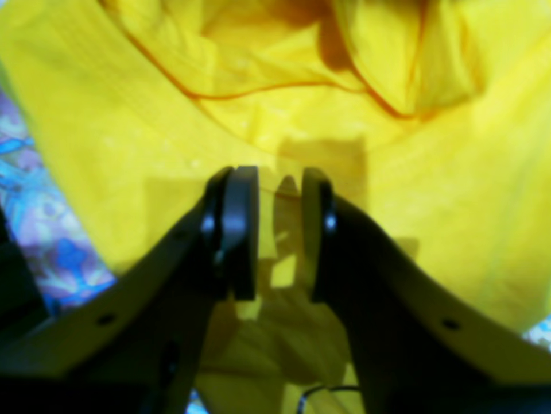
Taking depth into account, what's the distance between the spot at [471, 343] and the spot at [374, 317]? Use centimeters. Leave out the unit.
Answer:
2.3
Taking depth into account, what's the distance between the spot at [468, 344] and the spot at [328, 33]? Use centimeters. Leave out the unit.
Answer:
14.1
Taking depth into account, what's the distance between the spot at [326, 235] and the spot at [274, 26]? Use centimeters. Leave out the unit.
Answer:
10.8
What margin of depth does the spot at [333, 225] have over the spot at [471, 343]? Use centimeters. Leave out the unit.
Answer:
3.8
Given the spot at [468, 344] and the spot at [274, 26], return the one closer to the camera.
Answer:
spot at [468, 344]
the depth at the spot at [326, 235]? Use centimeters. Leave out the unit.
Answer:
8.8
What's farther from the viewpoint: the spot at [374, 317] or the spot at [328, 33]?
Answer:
spot at [328, 33]
